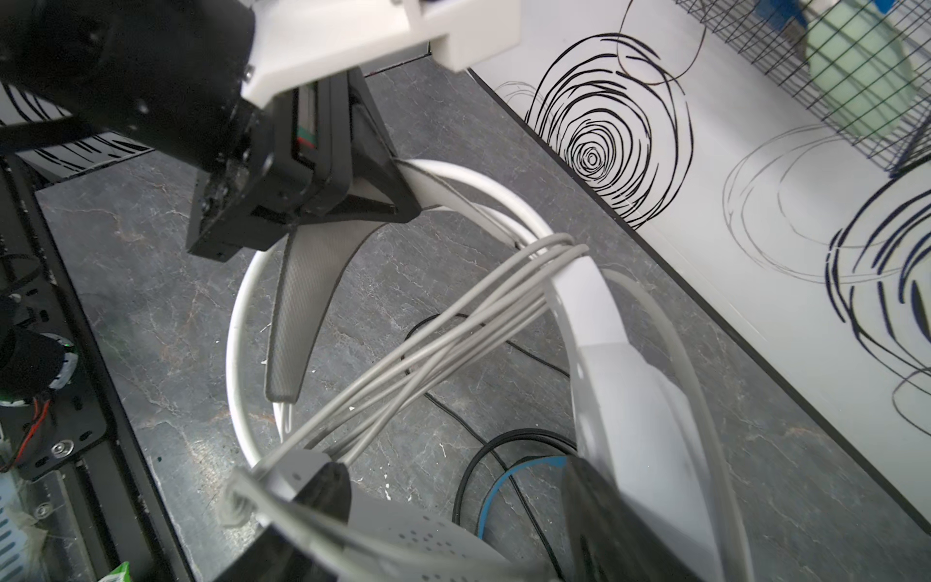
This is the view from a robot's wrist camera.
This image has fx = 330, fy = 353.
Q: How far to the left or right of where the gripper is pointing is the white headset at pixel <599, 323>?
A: 5.4 cm to the right.
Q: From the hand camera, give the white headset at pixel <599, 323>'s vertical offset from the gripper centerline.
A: 2.4 cm up.
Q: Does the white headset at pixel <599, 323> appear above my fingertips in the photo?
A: Yes.
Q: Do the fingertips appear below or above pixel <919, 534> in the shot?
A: Above.
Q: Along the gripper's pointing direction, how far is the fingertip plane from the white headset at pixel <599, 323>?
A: ~3.8 cm.
